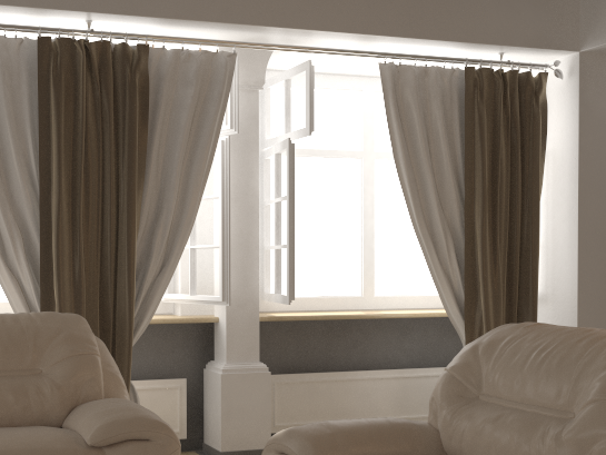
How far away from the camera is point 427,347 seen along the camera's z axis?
6.43m

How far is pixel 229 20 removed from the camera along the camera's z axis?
4.98 m

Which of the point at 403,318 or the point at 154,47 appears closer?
the point at 154,47

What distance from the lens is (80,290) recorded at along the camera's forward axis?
4.67 metres

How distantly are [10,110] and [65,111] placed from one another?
0.26m

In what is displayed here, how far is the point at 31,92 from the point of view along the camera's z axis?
15.5 ft

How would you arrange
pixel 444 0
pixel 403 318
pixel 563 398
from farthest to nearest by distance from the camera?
pixel 403 318, pixel 444 0, pixel 563 398

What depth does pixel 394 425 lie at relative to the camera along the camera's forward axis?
11.0 ft

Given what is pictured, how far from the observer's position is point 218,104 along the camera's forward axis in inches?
201

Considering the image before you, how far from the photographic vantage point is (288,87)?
19.1 feet

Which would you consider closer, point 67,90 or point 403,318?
point 67,90

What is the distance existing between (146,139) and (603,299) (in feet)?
9.27

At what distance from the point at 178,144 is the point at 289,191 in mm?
742

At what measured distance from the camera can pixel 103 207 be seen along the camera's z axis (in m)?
4.82

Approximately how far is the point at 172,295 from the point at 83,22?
1647 millimetres

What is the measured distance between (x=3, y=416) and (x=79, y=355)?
0.40m

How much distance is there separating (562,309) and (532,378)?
9.70ft

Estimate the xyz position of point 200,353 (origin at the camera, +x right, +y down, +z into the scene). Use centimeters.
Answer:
(-61, 74, 579)

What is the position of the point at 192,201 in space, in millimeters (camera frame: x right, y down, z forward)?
(-565, -131, 5045)

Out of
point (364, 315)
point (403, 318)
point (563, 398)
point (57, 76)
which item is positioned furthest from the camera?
point (403, 318)

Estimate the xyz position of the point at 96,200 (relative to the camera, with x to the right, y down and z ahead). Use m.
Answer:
(-1.02, -0.13, 4.80)

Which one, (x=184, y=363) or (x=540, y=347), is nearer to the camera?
(x=540, y=347)

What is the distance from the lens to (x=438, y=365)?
6.46 meters
